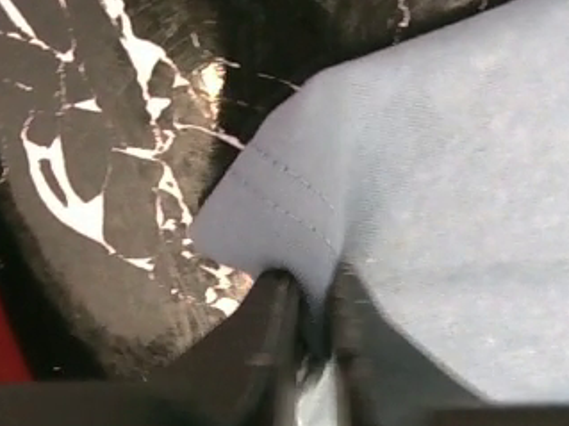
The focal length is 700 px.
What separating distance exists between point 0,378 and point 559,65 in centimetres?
12.9

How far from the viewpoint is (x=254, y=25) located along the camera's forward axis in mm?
132

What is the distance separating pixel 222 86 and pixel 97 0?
0.092 feet

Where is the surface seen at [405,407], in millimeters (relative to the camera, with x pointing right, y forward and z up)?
(13, 75, -21)

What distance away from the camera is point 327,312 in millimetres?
142

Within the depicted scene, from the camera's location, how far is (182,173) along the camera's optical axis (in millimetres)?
146

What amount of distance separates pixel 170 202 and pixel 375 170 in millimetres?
44

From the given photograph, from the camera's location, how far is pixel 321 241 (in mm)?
142

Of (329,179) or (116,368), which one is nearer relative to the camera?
(329,179)

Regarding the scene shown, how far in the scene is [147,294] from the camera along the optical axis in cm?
15.9

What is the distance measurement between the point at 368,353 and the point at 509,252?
5.9cm

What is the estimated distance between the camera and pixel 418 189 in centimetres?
13.9

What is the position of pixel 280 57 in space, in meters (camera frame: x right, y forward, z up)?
(-0.001, 0.134, 0.030)

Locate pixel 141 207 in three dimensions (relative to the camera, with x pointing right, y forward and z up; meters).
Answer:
(-0.030, 0.150, 0.001)

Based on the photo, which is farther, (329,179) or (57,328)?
(57,328)

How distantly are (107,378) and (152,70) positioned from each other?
0.077 meters

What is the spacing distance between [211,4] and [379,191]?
4.9 cm

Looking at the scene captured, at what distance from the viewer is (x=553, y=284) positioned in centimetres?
14.6

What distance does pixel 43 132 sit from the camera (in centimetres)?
14.4

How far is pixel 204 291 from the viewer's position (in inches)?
6.20

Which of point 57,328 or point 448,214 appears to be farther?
point 57,328
